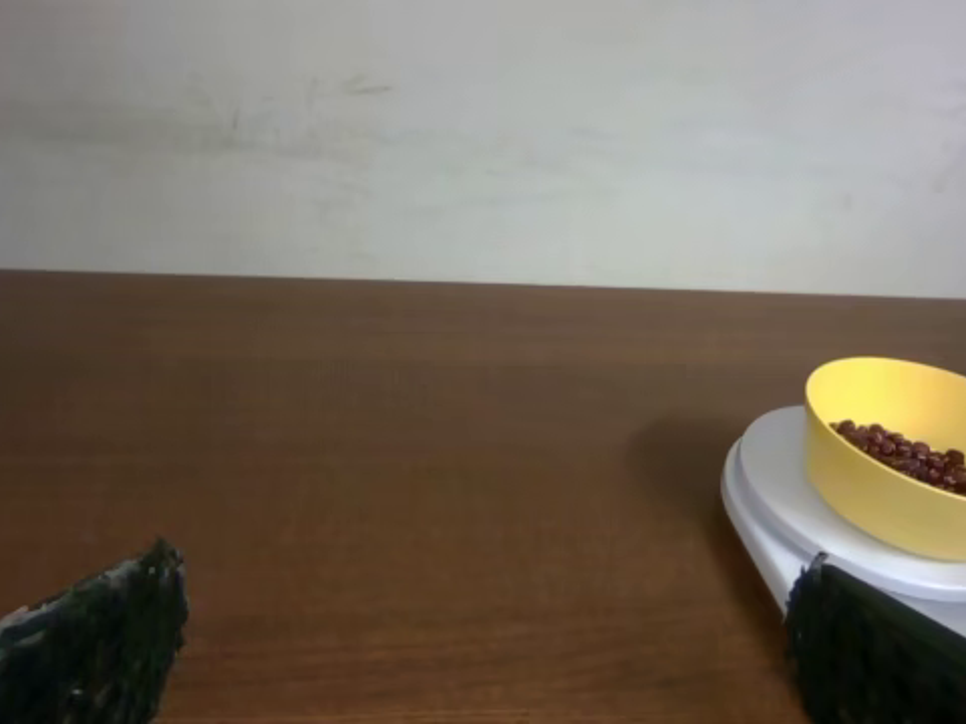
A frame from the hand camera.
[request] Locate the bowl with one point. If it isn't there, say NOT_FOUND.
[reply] <940, 511>
